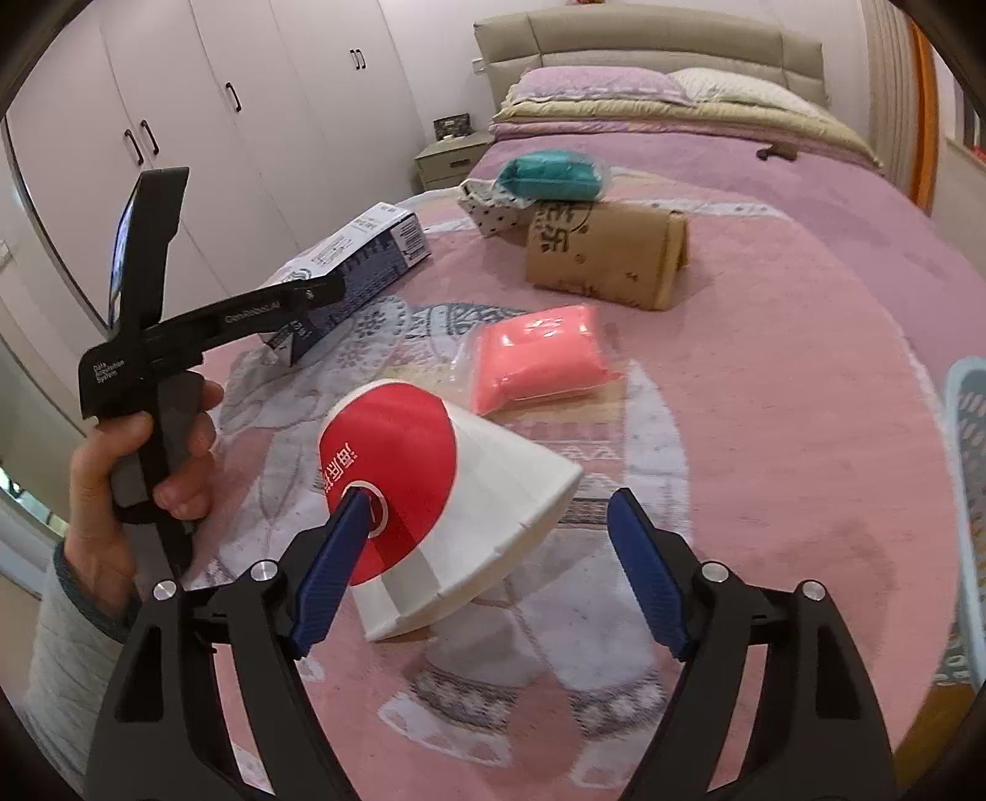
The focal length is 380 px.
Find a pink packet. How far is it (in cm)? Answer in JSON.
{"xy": [537, 358], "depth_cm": 14.7}
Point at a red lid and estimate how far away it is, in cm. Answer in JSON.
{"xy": [444, 493], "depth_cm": 10.5}
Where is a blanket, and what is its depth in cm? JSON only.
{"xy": [771, 401], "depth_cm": 13.0}
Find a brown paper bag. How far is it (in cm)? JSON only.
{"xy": [604, 253], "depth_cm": 17.2}
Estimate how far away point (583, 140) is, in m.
1.019
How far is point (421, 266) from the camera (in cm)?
25.6
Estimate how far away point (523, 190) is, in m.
0.173
